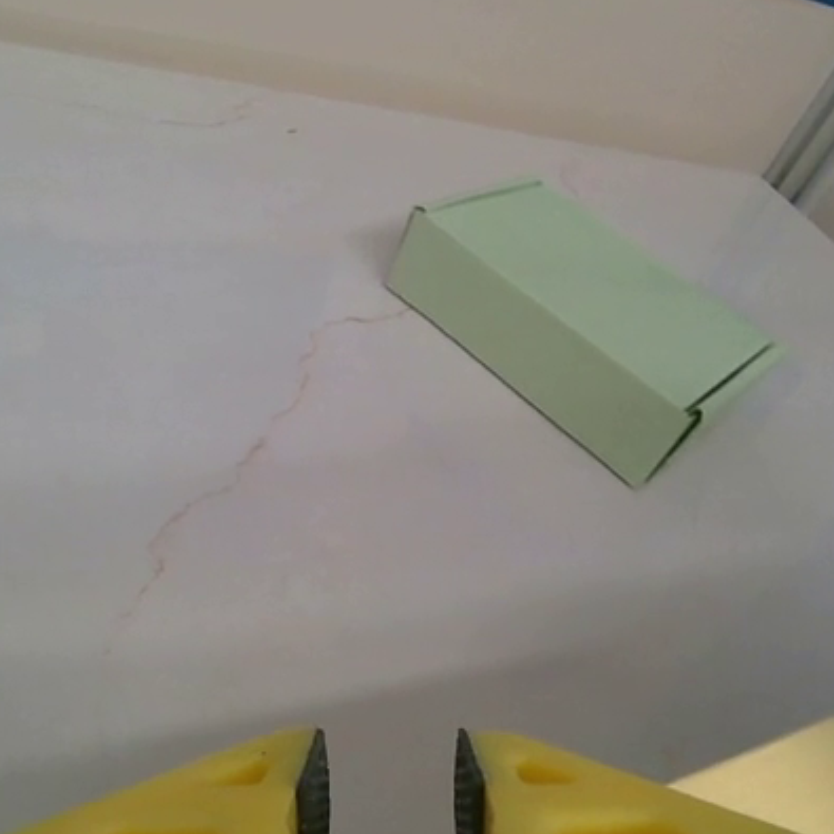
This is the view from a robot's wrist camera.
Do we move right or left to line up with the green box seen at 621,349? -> For the green box seen at 621,349, it's right.
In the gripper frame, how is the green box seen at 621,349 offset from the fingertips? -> Go 9.4 centimeters to the right, 3.1 centimeters down and 25.0 centimeters forward.
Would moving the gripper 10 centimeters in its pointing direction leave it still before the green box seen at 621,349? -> yes
